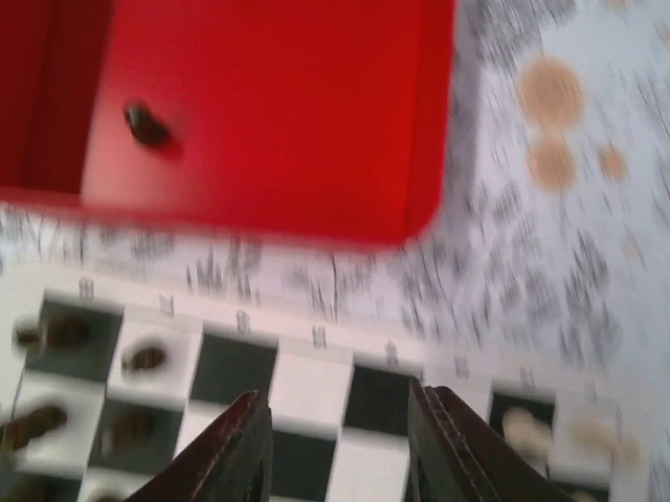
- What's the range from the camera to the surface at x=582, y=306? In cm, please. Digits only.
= 24.1
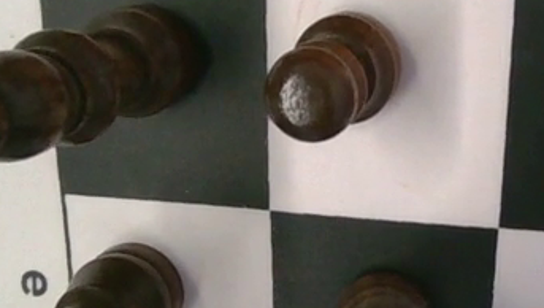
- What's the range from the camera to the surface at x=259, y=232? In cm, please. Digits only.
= 11.5
